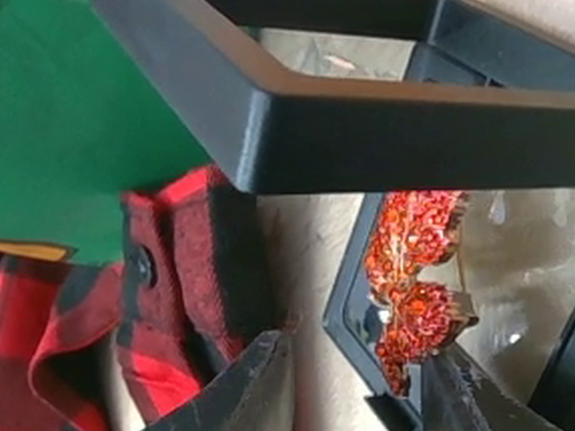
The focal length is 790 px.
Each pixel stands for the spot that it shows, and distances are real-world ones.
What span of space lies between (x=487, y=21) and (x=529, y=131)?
0.056 metres

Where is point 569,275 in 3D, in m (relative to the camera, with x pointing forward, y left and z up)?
(0.130, -0.048, -0.010)

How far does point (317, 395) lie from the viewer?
20.5 centimetres

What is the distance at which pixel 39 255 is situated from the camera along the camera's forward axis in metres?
0.275

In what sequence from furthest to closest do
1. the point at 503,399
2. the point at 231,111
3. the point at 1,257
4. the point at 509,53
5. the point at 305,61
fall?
the point at 1,257 → the point at 305,61 → the point at 509,53 → the point at 503,399 → the point at 231,111

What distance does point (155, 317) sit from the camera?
0.769 ft

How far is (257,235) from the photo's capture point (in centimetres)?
20.2

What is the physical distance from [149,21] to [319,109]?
0.124 ft

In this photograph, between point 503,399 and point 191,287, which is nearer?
point 503,399

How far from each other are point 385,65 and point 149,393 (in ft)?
0.452

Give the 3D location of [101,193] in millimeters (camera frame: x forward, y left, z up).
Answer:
(246, 56, 6)

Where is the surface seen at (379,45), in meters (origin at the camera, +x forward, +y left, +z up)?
(0.189, -0.022, 0.041)

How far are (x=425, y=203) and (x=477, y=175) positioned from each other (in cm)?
4.6

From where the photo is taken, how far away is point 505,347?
0.142 meters

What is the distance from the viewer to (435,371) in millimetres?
115

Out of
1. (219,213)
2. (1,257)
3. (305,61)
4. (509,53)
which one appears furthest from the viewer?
(1,257)

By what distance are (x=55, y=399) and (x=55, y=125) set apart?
0.167 metres

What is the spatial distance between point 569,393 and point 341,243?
3.41 inches

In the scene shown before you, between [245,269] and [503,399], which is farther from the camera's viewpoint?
[245,269]

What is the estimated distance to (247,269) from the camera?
0.648 ft

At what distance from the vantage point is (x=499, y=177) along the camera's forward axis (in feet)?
0.301

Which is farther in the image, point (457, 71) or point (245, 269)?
point (245, 269)

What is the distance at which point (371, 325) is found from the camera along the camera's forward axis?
0.169 metres
